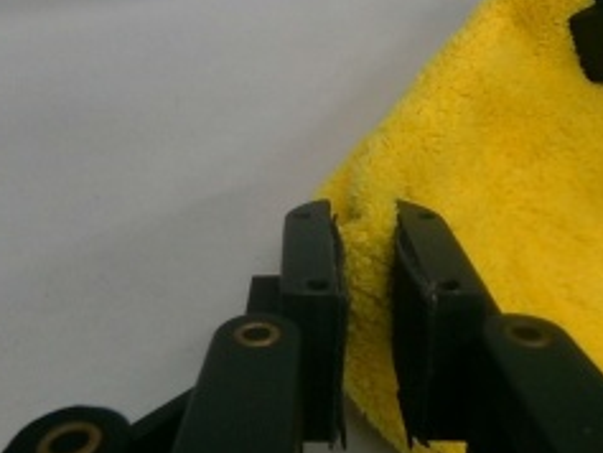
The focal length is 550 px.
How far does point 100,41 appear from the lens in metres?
0.151

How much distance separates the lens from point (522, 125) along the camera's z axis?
15.2 cm

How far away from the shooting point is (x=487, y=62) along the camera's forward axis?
0.145 m

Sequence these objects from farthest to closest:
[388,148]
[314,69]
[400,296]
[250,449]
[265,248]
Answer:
1. [314,69]
2. [265,248]
3. [388,148]
4. [400,296]
5. [250,449]

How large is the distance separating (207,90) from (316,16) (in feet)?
0.167

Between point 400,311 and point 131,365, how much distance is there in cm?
6.0

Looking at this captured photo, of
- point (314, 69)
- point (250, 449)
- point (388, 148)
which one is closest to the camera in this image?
point (250, 449)

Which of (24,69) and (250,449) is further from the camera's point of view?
(24,69)

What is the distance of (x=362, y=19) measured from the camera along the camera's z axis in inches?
7.30

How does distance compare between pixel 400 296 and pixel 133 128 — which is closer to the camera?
pixel 400 296

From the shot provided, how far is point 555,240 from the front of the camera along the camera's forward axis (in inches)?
5.64

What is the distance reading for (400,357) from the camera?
0.285ft

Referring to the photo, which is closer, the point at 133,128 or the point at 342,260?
the point at 342,260

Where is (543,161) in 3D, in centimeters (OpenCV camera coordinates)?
(6.8, -1.8, 15.5)

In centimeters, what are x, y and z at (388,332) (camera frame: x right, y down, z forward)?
(1.5, 1.8, 9.4)

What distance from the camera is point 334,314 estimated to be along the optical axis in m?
0.078

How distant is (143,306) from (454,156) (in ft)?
0.259

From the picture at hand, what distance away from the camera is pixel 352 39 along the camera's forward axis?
179mm

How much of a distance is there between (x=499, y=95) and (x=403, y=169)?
51 mm

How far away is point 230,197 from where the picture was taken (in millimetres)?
140

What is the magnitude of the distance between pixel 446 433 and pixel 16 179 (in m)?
0.107

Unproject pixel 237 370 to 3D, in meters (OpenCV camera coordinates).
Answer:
(-0.007, 0.017, 0.064)
